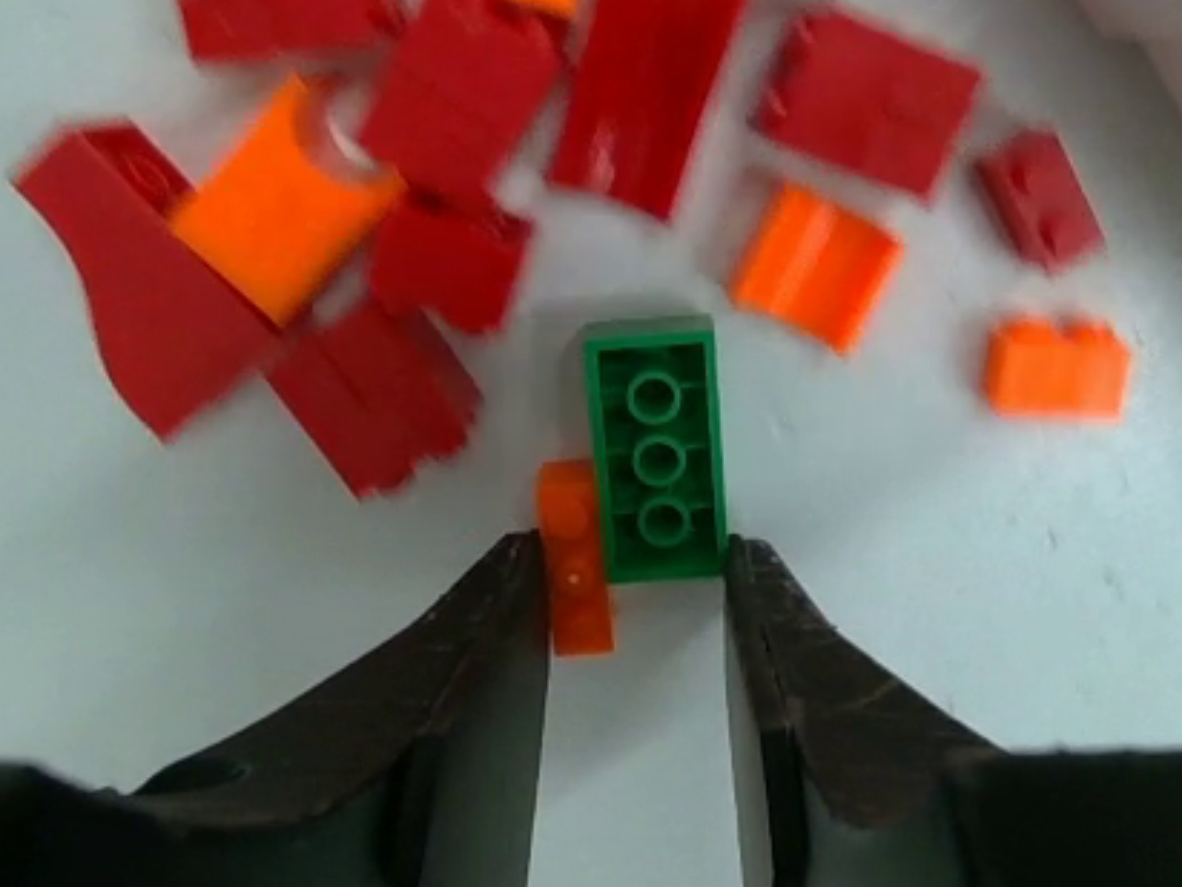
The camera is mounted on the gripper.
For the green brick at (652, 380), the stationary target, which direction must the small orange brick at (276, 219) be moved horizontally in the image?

right

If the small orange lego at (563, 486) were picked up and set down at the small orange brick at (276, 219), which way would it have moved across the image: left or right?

left

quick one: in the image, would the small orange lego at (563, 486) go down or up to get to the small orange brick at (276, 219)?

up

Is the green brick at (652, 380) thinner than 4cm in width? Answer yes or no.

yes

